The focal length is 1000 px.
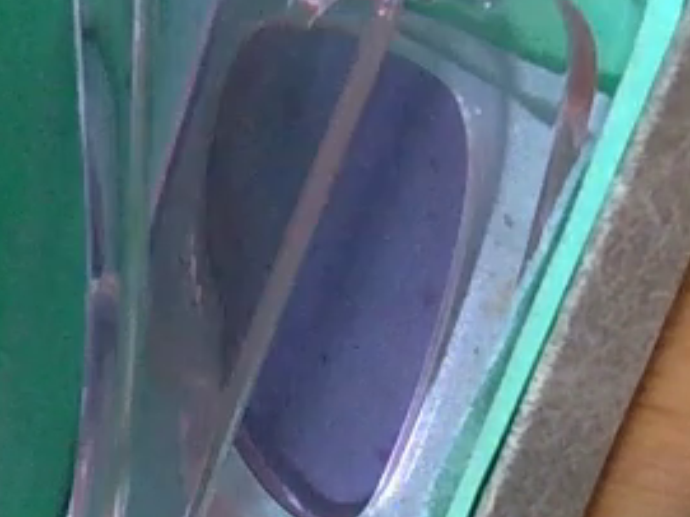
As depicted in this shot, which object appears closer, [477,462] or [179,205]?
[477,462]

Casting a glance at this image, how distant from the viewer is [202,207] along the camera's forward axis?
0.368ft

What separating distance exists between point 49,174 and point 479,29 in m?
0.047

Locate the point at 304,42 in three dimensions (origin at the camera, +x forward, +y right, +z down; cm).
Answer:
(10.3, -0.4, -2.1)

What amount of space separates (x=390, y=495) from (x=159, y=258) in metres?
0.039

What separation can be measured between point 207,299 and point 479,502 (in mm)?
46

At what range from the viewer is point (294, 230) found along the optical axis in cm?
10.5

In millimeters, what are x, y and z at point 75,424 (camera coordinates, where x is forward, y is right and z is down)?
(122, -31, 20)

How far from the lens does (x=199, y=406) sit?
0.112 m

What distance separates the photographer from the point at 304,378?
0.104m

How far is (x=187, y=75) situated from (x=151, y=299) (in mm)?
25

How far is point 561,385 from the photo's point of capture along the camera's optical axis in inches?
2.96

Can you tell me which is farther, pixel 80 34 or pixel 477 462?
pixel 80 34

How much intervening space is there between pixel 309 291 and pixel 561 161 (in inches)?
1.20

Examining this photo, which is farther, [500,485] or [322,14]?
[322,14]

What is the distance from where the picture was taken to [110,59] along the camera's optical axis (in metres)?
0.114

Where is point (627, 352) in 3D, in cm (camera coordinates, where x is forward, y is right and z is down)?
(7.9, 2.3, 0.8)

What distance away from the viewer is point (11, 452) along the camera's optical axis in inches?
4.50

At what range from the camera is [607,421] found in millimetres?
82

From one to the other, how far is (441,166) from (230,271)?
28 mm

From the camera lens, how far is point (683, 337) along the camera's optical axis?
0.270 ft
